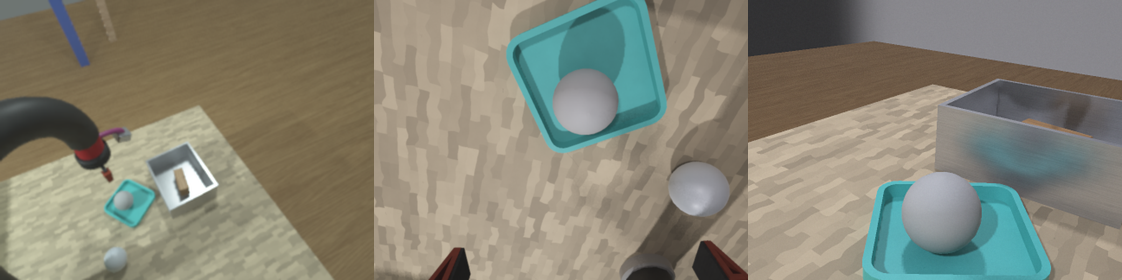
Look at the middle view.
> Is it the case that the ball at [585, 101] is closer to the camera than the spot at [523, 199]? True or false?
true
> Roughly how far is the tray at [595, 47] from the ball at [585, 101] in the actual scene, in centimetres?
The distance is about 7.6cm.
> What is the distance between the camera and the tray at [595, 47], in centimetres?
The depth is 26.8cm.
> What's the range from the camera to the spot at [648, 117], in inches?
Its depth is about 11.5in.
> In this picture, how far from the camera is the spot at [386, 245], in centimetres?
Its depth is about 41.6cm.
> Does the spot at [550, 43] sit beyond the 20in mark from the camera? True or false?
false
